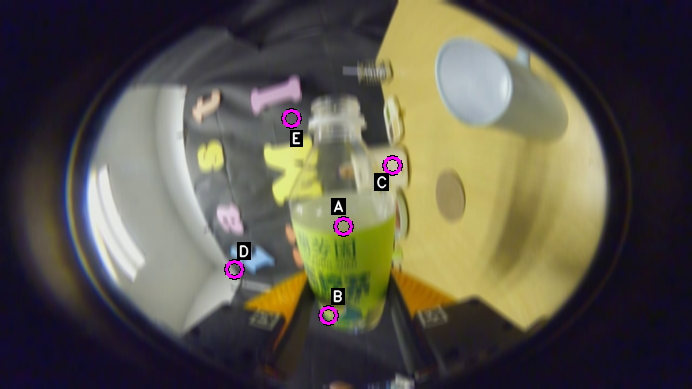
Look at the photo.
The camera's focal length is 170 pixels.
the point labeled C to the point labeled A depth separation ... 48.1 cm
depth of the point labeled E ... 69.9 cm
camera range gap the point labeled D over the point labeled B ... 108.9 cm
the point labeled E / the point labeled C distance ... 52.9 cm
